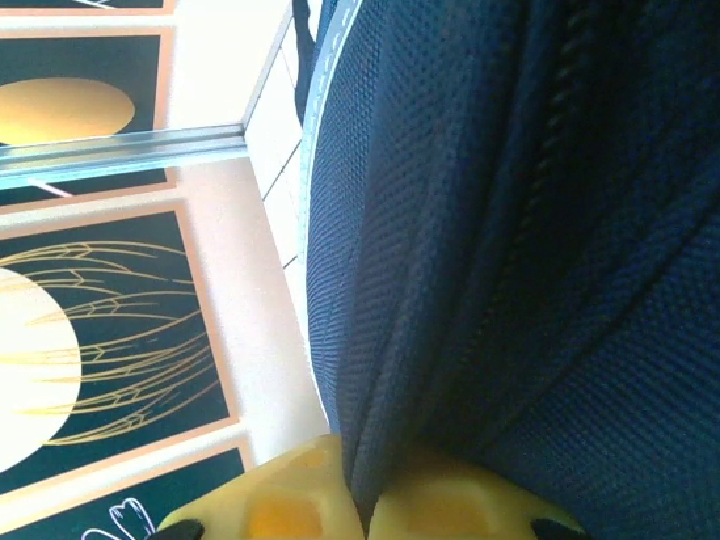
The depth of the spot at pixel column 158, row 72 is 59cm.
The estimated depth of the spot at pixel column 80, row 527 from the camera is 62cm.
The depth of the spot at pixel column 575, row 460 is 7cm.
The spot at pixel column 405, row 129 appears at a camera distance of 6cm.
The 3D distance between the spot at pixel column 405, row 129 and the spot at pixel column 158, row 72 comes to 62cm.
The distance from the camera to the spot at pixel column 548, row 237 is 6cm.
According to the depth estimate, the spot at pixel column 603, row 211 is 6cm from the camera.
